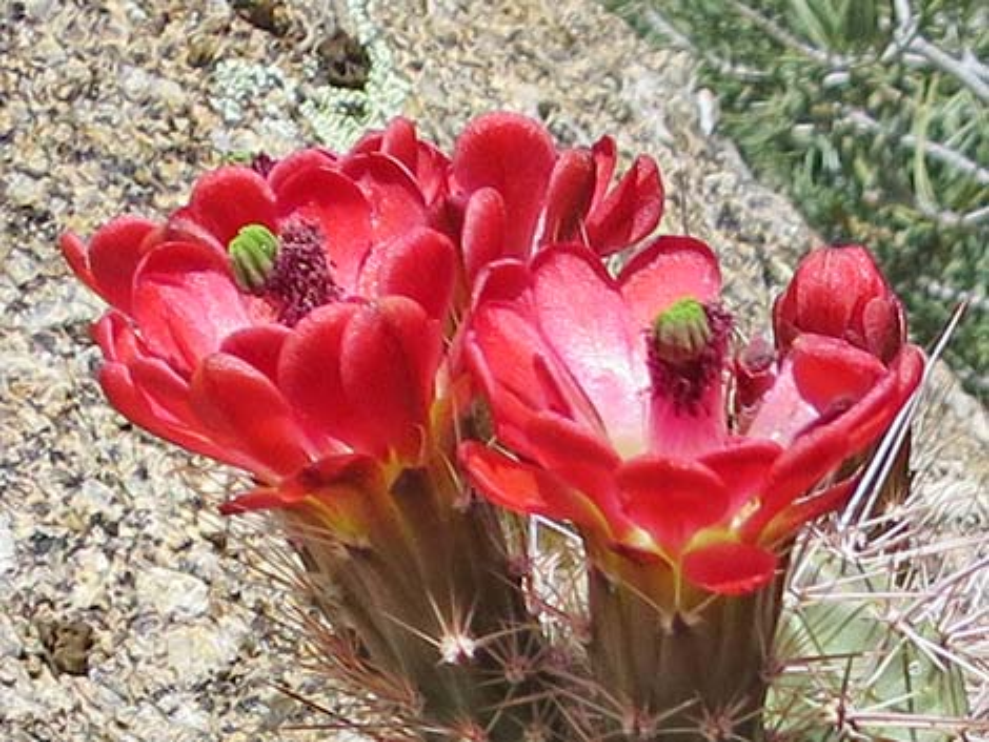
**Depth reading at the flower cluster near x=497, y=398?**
Around 31.5 centimetres

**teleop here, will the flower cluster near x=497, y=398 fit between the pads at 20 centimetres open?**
Yes

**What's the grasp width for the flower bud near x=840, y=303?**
Around 1.3 centimetres

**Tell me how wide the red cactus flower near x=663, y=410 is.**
Around 4.1 centimetres

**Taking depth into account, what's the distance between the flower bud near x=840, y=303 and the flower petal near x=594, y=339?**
Around 3.3 centimetres

